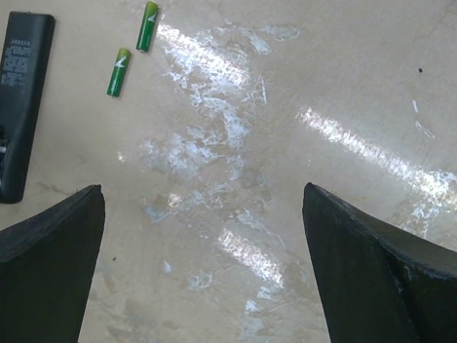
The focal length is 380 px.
Is 45 cm more than the distance from the fingertips to the green battery at [149, 19]? Reply YES or NO.

YES

